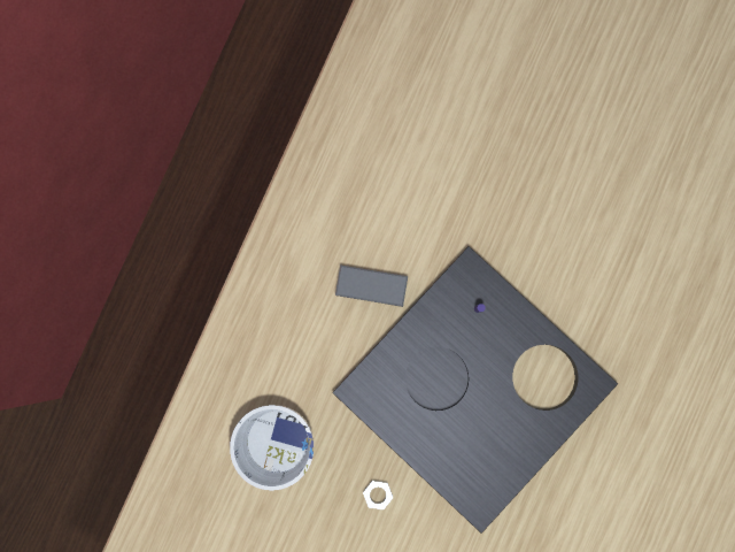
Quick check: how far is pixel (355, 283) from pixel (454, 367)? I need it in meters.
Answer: About 0.10 m
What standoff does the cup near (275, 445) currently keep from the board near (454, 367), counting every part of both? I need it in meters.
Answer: About 0.03 m
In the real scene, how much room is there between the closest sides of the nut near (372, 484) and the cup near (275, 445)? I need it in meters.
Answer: About 0.05 m
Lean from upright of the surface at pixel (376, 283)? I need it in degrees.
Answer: About 90 deg
